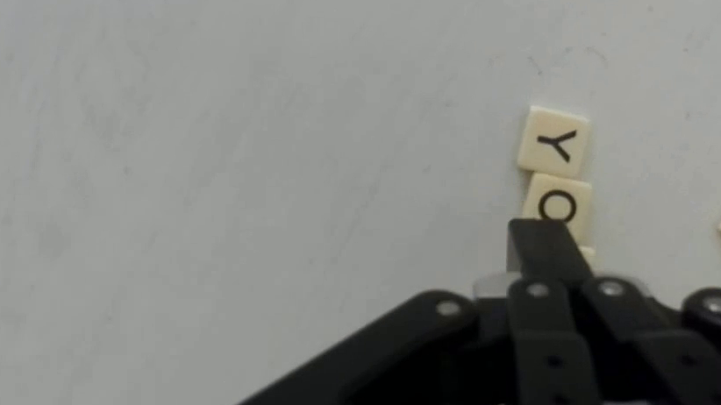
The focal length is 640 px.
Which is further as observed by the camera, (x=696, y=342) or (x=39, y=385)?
(x=39, y=385)

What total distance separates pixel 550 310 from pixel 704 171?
0.337ft

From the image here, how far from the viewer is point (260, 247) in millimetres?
190

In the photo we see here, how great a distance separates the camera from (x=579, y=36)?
182mm

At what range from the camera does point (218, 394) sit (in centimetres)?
19.6

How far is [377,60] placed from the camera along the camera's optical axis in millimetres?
182

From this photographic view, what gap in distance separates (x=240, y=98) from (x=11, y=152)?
2.46 inches

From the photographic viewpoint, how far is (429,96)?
184mm

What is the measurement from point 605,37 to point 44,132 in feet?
0.524

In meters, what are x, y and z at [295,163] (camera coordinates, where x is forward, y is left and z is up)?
(0.187, 0.018, 0.011)

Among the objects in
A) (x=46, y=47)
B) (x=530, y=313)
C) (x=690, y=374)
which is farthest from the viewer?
(x=46, y=47)

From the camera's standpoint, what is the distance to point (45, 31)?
18.0 cm

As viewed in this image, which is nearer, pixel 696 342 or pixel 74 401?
pixel 696 342

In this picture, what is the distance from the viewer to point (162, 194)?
187 millimetres

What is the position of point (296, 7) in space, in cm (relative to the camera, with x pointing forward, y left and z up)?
(18.0, 1.7, 5.4)

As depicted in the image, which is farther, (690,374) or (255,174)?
(255,174)

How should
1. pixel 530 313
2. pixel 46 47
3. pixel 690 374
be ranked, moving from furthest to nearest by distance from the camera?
pixel 46 47 > pixel 530 313 > pixel 690 374

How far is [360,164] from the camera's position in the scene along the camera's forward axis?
0.613 feet

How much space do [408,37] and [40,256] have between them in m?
0.119

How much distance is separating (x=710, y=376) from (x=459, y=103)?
11.1 cm

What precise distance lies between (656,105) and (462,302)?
10.5cm

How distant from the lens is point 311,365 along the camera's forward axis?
0.348 feet

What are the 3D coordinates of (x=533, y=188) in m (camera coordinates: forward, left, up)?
(0.187, -0.052, 0.004)
